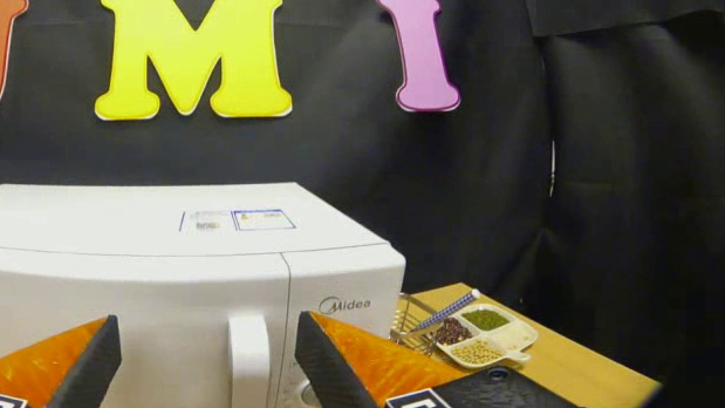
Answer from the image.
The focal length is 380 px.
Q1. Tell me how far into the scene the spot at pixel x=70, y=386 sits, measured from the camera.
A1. Its depth is about 7.2cm.

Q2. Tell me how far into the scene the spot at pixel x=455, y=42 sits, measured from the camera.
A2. Its depth is about 72.6cm.

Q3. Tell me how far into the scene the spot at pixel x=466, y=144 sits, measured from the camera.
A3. Its depth is about 75.1cm.

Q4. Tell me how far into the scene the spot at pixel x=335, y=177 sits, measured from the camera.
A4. Its depth is about 64.9cm.

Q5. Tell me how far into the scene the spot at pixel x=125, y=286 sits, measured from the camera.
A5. Its depth is about 14.8cm.

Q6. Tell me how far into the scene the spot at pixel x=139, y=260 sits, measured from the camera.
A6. Its depth is about 16.4cm.

